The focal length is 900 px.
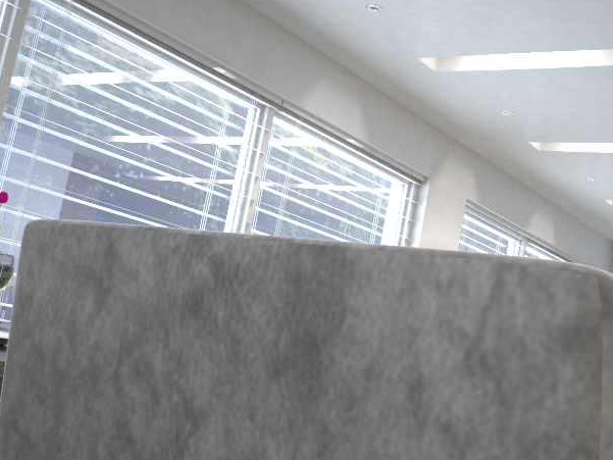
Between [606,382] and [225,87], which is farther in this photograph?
[225,87]

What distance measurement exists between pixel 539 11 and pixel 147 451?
4223mm

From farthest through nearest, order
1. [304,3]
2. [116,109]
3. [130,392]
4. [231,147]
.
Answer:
[231,147] > [304,3] > [116,109] > [130,392]

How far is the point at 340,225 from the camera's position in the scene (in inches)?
241

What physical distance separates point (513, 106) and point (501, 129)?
1.91ft

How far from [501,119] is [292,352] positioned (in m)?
6.05

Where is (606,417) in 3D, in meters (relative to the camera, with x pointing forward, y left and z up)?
(0.30, -0.10, -0.06)

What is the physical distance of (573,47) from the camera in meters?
4.68

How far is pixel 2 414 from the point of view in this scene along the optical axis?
54 cm

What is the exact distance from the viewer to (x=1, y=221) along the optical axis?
404 centimetres

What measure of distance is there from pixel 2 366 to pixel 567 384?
895 mm

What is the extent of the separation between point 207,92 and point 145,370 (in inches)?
183

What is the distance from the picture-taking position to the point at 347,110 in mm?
5795

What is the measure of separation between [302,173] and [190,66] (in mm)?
1215

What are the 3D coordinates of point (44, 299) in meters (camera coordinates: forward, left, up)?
(0.52, 0.15, -0.04)

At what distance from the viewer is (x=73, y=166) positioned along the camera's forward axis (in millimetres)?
4327

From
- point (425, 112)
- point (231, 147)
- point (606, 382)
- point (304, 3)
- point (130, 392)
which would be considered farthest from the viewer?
point (425, 112)

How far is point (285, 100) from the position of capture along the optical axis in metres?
5.35

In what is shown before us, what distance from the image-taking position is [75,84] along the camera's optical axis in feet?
14.1

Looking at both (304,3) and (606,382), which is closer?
(606,382)

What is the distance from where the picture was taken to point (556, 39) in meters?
4.62

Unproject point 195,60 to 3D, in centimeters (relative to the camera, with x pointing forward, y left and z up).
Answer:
(481, 59, 90)

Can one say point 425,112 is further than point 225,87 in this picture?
Yes
